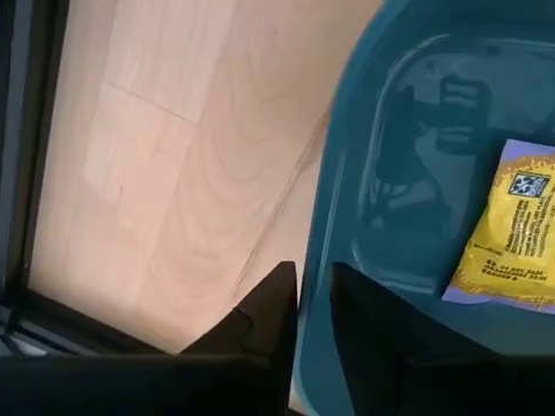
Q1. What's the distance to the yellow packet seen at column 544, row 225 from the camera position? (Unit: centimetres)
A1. Estimated at 14.0 cm.

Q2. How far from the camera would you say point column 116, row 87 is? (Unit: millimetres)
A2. I'd say 167 mm.

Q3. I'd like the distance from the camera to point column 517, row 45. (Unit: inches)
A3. Depth: 5.1 in.

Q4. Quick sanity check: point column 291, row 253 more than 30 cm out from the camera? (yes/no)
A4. no

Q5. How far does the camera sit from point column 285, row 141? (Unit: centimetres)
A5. Maybe 16.4 cm.

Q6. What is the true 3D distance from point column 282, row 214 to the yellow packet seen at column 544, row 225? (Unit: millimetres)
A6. It comes to 107 mm.

